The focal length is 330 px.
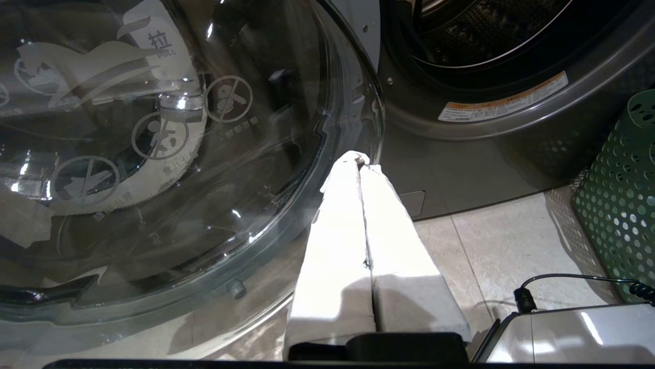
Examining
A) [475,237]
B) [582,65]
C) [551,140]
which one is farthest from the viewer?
[475,237]

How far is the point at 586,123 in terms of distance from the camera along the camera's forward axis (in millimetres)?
695

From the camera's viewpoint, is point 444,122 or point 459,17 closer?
point 444,122

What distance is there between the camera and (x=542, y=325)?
1.587 ft

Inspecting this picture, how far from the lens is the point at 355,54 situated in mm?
392

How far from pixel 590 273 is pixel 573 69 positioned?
468mm

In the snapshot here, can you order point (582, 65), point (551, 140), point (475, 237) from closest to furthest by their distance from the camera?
point (582, 65), point (551, 140), point (475, 237)

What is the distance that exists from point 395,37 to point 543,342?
49.6 centimetres

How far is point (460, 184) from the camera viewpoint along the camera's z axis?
0.785 metres

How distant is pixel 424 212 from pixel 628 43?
506 mm

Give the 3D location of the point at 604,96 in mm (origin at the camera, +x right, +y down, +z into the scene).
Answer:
(542, -180, 642)

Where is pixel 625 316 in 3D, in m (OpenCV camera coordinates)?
(0.430, 0.183, 0.474)

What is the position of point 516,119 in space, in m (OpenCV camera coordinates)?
(0.376, -0.137, 0.654)

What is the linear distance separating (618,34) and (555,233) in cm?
46.5

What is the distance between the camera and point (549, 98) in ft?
2.095

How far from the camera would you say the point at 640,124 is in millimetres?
612

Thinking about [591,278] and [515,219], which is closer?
[591,278]

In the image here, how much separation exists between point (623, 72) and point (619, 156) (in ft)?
0.543

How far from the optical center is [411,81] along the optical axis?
58.1 centimetres

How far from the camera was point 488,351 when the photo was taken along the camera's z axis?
48.1cm

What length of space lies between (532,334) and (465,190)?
39.2 centimetres

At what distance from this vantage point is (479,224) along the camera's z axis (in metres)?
0.873

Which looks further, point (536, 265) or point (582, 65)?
point (536, 265)
